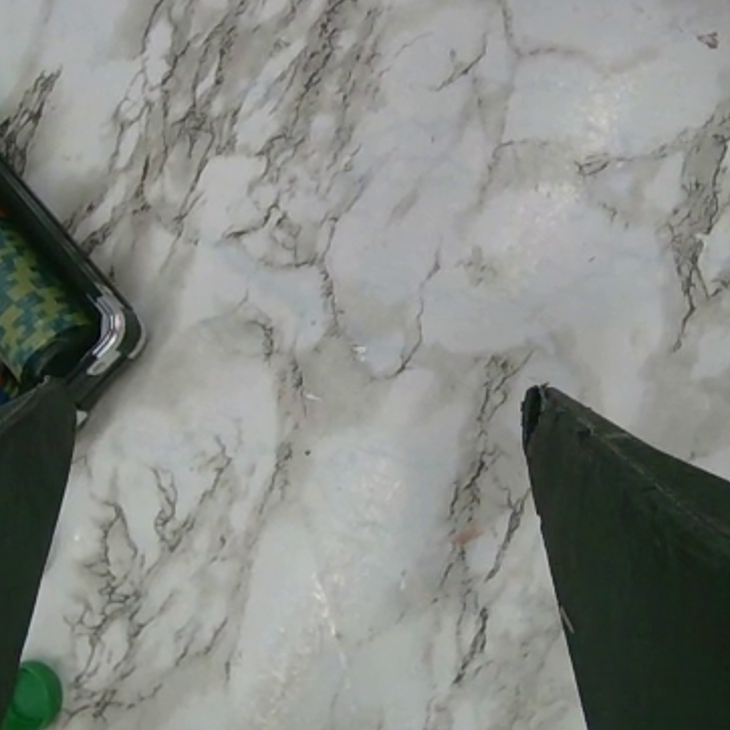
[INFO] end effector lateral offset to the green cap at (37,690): 11.9 centimetres left
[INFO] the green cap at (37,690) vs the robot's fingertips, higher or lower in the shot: lower
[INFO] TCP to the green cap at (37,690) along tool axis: 0.7 centimetres
